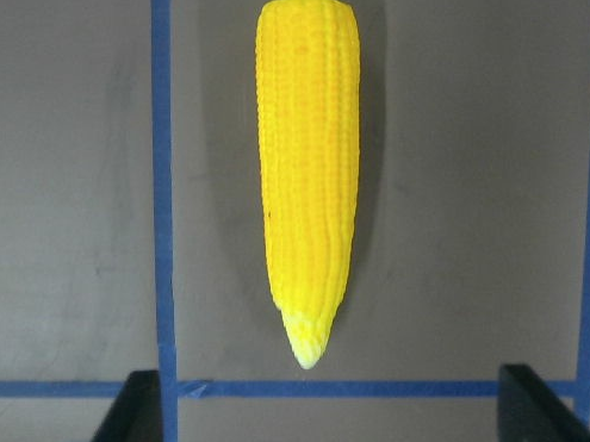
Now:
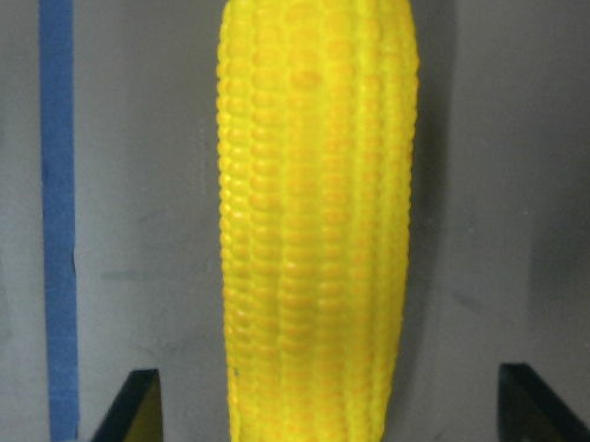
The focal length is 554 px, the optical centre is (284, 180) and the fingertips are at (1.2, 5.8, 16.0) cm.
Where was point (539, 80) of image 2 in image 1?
[433, 55]
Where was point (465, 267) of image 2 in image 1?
[398, 167]
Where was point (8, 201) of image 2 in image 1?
[133, 134]
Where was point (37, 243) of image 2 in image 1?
[149, 158]
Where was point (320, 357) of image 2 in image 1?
[314, 193]
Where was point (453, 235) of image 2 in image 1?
[391, 148]
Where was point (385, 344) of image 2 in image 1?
[347, 192]
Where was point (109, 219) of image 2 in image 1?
[191, 144]
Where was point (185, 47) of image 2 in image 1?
[234, 41]
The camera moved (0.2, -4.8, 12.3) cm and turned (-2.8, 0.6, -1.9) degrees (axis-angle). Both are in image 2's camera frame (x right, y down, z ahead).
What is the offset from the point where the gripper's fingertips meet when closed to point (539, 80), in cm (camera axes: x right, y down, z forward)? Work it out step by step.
In image 1: (433, 55)
Lens distortion: small
With the camera's turn undone = (433, 55) rotated by (2.8, -0.6, 1.9) degrees = (433, 32)
Shift in x = 433 - 539 = -106 px
Pixels from centre = 433 - 284 = 149 px
Depth = (focal length * move right - pixels from centre * move ahead) / shift = (554 * 0.2 - 149 * 12.3) / (-106) = (110.8 - 1832.7) / (-106) = -1721.9 / (-106) = 16.2 cm
Right of the camera = (x - centre x) * depth / focal length = (539 - 284) * 16.2 / 554 = 7.5 cm
Down from the camera = (y - centre y) * depth / focal length = (80 - 180) * 16.2 / 554 = -2.9 cm
Offset = (right, down, depth) - fingertips = (7.5, -2.9, 16.2) - (1.2, 5.8, 16.0) = (6.3, -8.7, 0.2) cm
Is that point where the fingertips would close? no
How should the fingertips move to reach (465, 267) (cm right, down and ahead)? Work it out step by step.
In image 1: (398, 167)
Lens distortion: small
With the camera's turn undone = (398, 167) rotated by (2.8, -0.6, 1.9) degrees = (393, 144)
Shift in y = 144 - 267 = -123 px
Pixels from centre = 144 - 180 = -36 px
Depth = (focal length * move down - pixels from centre * move ahead) / shift = (554 * (-4.8) - (-36) * 12.3) / (-123) = (-2659.2 - (-442.8)) / (-123) = -2216.4 / (-123) = 18.0 cm
Right of the camera = (x - centre x) * depth / focal length = (465 - 284) * 18.0 / 554 = 5.9 cm
Down from the camera = (y - centre y) * depth / focal length = (267 - 180) * 18.0 / 554 = 2.8 cm
Offset = (right, down, depth) - fingertips = (5.9, 2.8, 18.0) - (1.2, 5.8, 16.0) = (4.7, -3.0, 2.0) cm
Is that point where the fingertips would close? no
